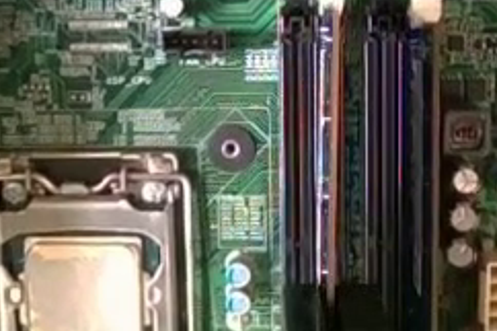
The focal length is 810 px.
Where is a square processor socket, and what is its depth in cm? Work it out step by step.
Pixel: (83, 311)
Endpoints: (23, 299), (142, 299)
Size in pixels = 142 − 23 = 119 px
Physical size ≈ 3.1 cm
Distance from the camera = focal length × physical size ÷ size in pixels = 810 × 3.1 ÷ 119 = 21.1 cm
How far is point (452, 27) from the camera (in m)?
0.202
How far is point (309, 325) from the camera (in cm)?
14.8
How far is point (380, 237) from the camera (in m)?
0.191
